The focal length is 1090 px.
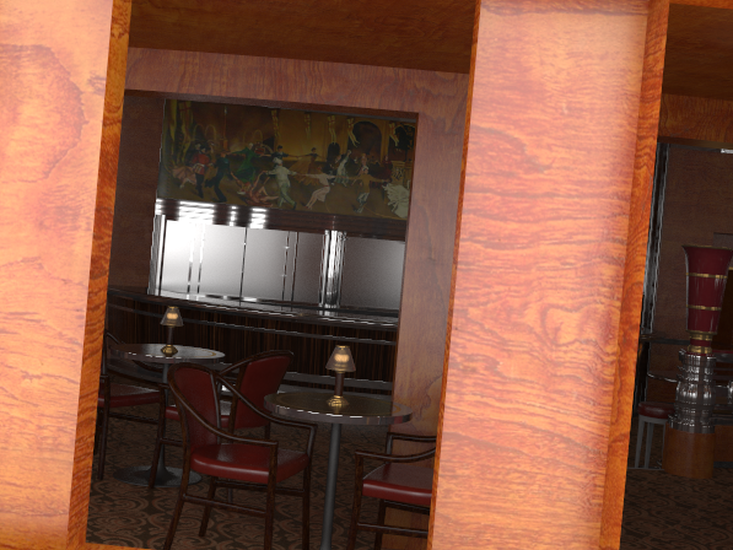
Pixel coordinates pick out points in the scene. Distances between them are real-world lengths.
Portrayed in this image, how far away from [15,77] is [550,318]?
1.44 m

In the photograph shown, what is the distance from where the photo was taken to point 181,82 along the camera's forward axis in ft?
16.8

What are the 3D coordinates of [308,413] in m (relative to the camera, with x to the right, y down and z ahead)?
(-0.23, 0.56, 4.39)

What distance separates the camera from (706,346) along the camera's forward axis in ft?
25.4

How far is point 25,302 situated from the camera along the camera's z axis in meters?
2.67

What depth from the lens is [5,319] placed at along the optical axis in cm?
268

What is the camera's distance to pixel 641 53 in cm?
263

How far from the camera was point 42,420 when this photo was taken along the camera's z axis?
267 cm

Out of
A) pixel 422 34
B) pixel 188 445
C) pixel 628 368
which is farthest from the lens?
pixel 188 445

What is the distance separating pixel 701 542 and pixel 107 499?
3.13 meters

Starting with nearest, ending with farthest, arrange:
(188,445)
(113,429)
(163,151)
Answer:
(188,445) → (113,429) → (163,151)

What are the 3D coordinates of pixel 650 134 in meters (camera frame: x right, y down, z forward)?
(0.66, -0.33, 2.53)

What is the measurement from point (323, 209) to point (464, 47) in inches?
399

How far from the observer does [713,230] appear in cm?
1515

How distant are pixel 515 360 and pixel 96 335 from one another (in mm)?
1009

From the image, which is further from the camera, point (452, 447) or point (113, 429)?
point (113, 429)

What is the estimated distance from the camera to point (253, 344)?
12.0 meters

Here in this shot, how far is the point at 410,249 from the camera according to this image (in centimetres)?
510

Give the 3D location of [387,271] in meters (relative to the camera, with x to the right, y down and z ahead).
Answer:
(0.29, -0.04, 14.93)

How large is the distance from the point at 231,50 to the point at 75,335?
2.63 m

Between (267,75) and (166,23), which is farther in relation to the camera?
(267,75)

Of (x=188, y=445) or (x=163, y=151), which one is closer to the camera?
(x=188, y=445)

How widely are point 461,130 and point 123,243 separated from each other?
9540mm
